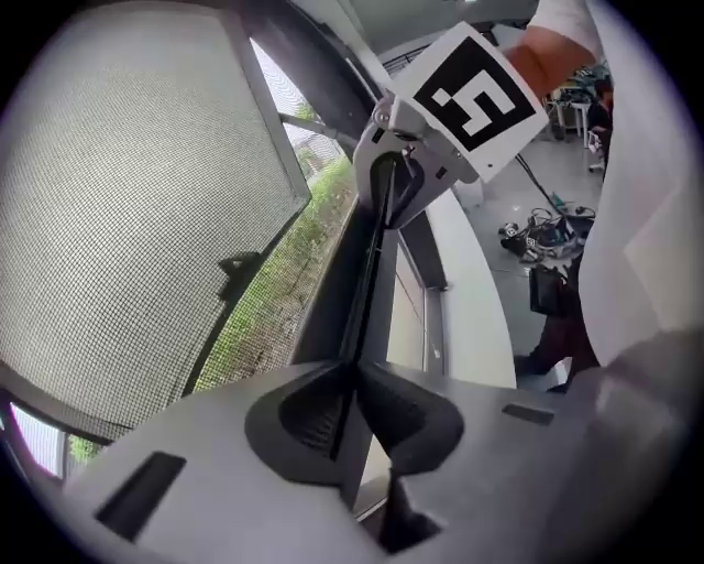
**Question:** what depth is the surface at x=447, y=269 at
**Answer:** 92.7 centimetres.

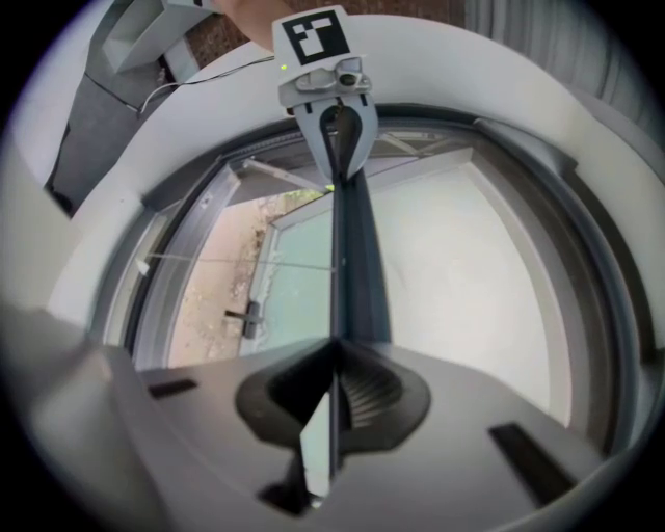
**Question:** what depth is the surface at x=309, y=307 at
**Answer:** 39.3 centimetres.

